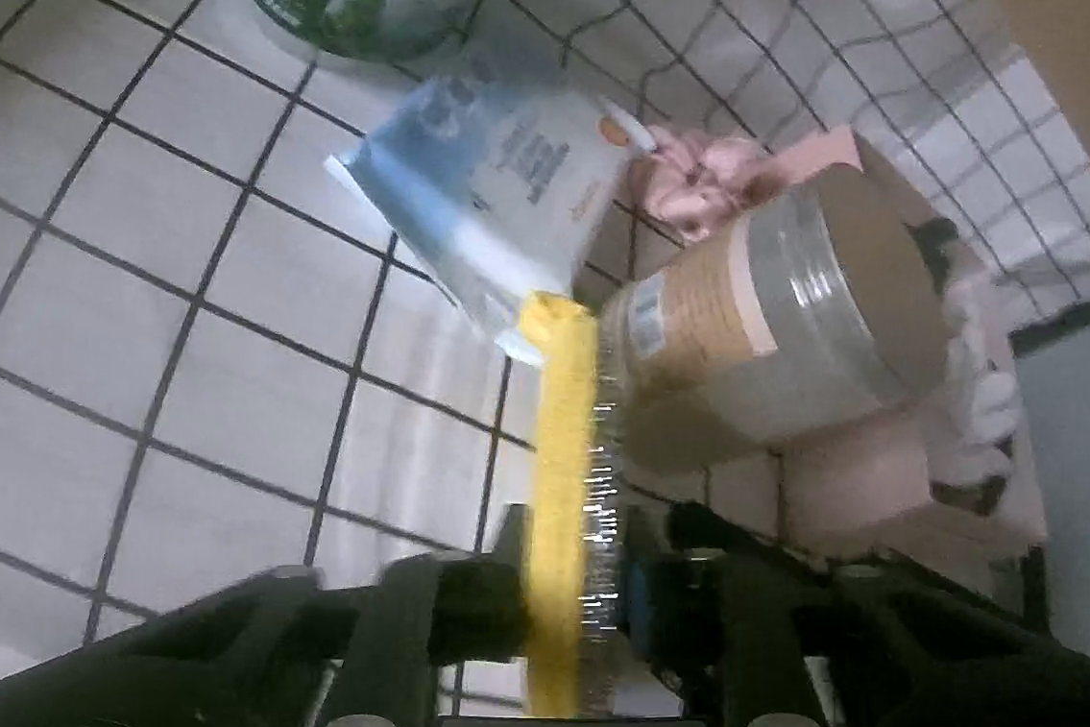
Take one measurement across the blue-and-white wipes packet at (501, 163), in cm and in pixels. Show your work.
Actual size ≈ 7.9 cm
Opposite edges: (423, 82), (586, 253)
Apparent size = √((586 - 423)² + (253 - 82)²) = 236 px
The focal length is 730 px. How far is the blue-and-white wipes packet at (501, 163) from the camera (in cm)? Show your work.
Depth = focal length × actual size / apparent size = 730 × 7.9 / 236 = 24.4 cm
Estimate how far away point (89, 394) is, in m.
0.139
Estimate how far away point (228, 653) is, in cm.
7.1
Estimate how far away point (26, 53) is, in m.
0.146
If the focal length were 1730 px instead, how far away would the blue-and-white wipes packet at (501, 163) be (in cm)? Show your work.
Depth = focal length × actual size / apparent size = 1730 × 7.9 / 236 = 57.9 cm
